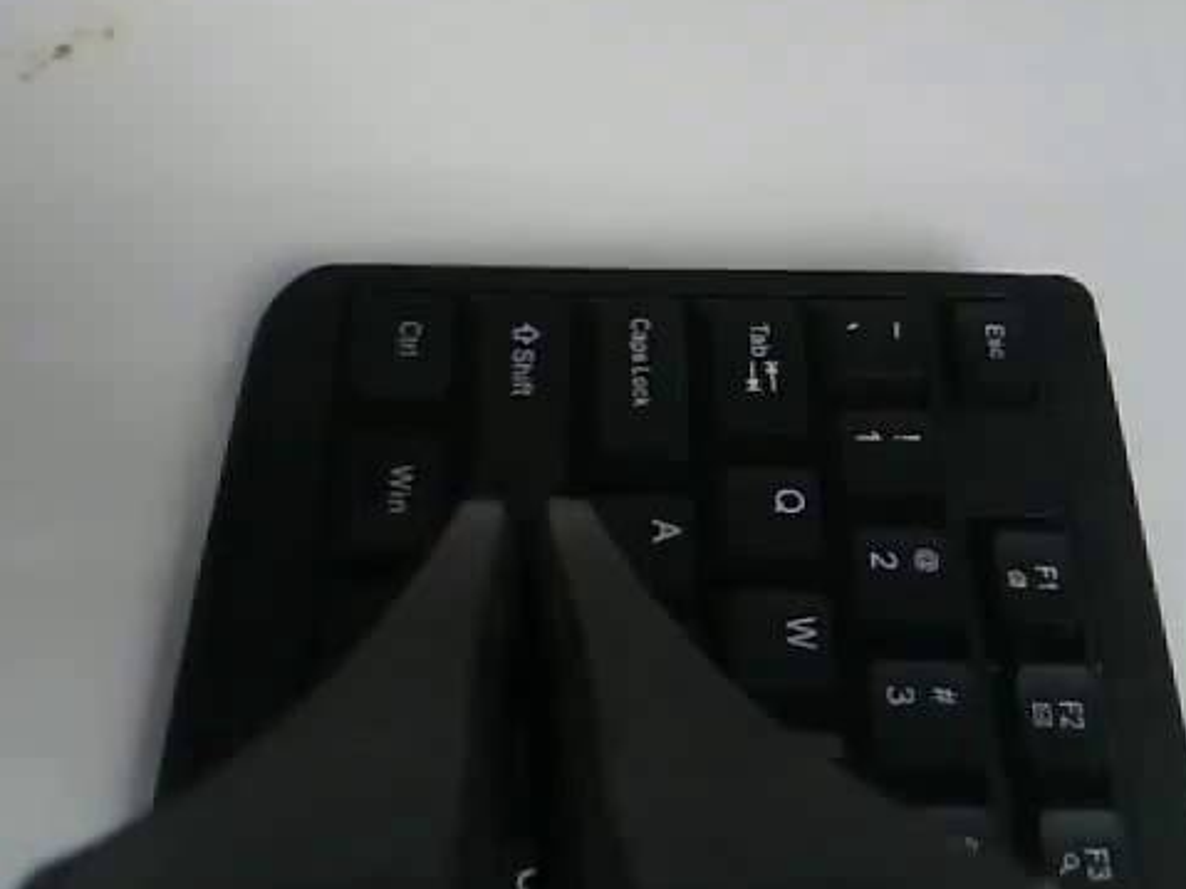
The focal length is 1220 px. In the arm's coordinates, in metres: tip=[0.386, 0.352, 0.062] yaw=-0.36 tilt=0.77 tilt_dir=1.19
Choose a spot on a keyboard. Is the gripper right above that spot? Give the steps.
Keyboard: at (865, 479)
Spot straight below the gripper: (494, 723)
Error right in the image: about 0.055 m
Error up in the image: about 0.035 m
Image right, in the arm's axes = (cos(yaw), sin(yaw)) = (cos(-0.36), sin(-0.36)) = (0.936, -0.352)
Image up, in the arm's axes = (-sin(yaw), cos(yaw)) = (0.352, 0.936)
Move = error right * image right + error up * image up = 0.055 * (0.936, -0.352) + 0.035 * (0.352, 0.936) = (0.064, 0.013) m
New position = tip + move = (0.386, 0.352) + (0.064, 0.013) = (0.450, 0.365) m
Length of the move = sqrt(0.064^2 + 0.013^2) = 0.065 m
Lined up (within 0.02 m)? 0.065 >= 0.02, so no
